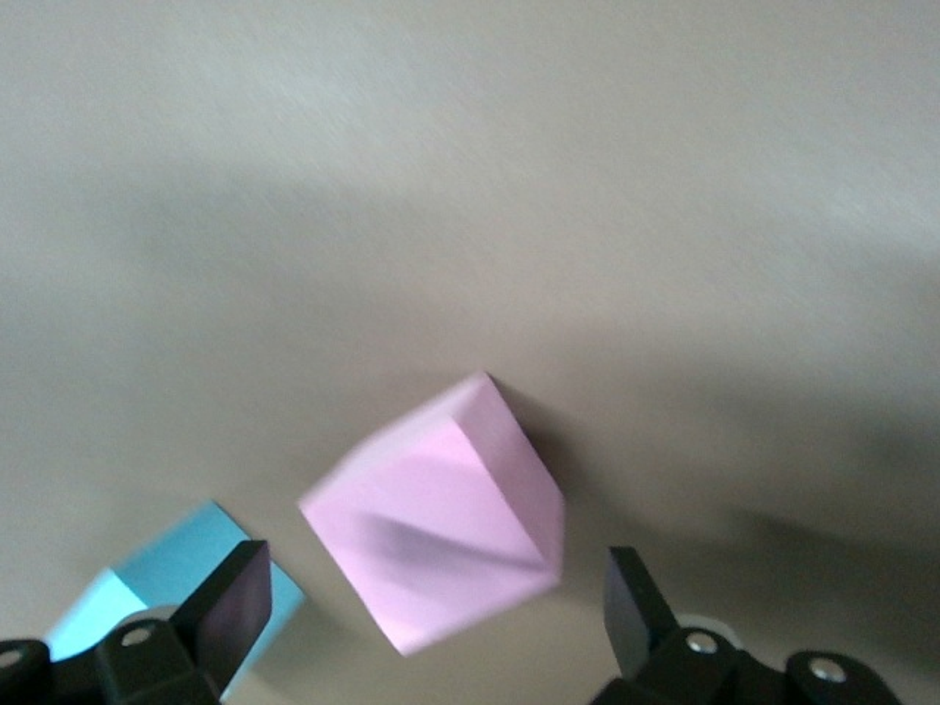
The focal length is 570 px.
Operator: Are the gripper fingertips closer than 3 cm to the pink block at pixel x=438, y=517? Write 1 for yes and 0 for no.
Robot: 1
